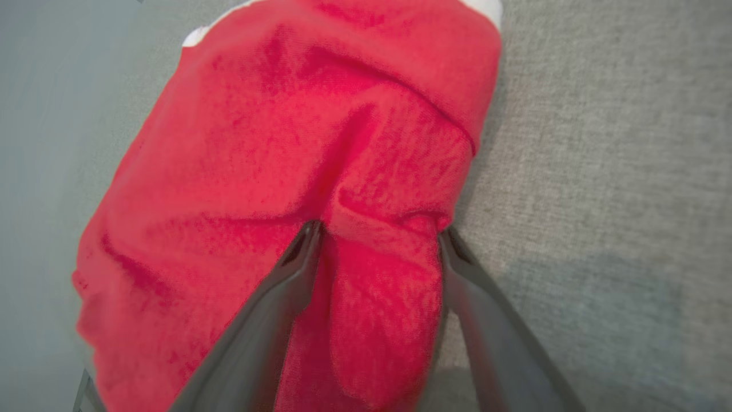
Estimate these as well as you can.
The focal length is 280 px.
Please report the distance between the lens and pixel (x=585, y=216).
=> Approximately 3.0 inches.
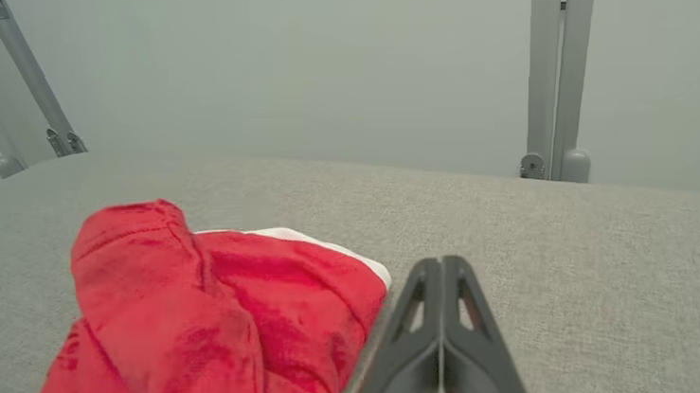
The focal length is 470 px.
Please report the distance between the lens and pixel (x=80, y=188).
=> Approximately 20.0 inches.
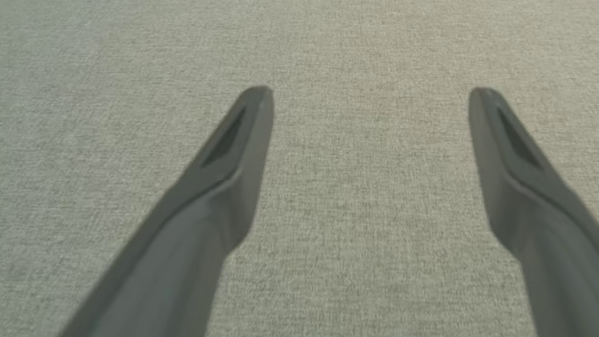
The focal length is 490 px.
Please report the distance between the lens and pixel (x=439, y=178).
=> Approximately 9.1 inches.
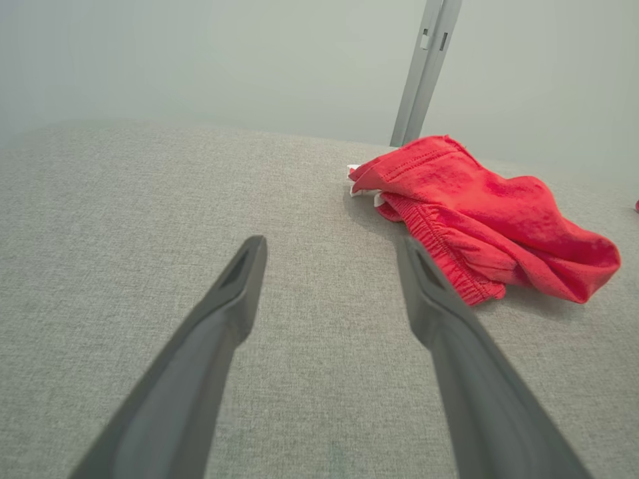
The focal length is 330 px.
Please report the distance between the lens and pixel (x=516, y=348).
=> Approximately 8.3 inches.
